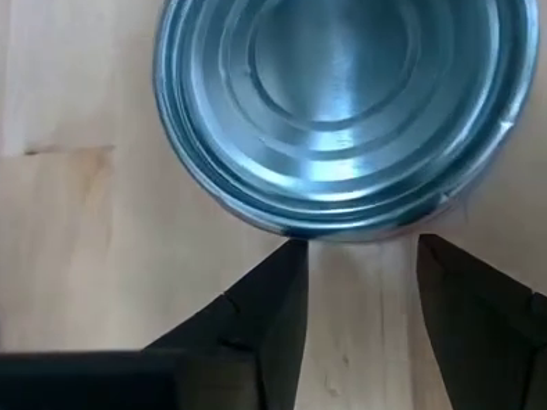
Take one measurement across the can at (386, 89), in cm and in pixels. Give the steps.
Actual size ≈ 7.9 cm
Opposite edges: (154, 89), (528, 89)
Apparent size = 528 − 154 = 374 px
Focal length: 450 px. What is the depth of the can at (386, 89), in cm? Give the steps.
Distance = focal length × actual size / apparent size = 450 × 7.9 / 374 = 9.5 cm
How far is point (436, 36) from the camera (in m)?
0.094
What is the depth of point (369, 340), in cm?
11.5
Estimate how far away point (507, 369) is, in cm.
6.5
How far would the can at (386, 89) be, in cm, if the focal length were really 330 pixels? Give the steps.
Distance = focal length × actual size / apparent size = 330 × 7.9 / 374 = 7.0 cm
